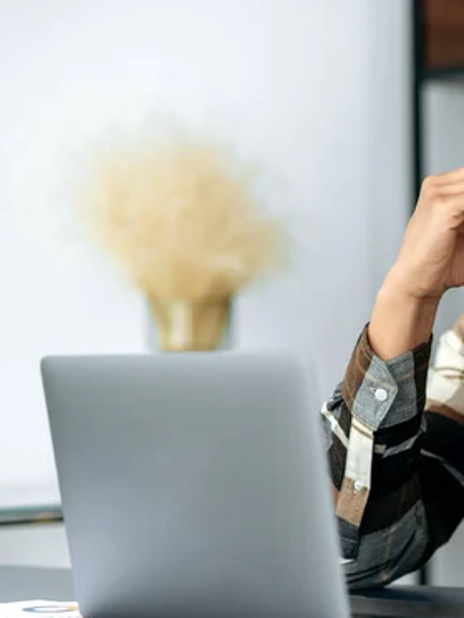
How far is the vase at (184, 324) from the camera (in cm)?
267.4
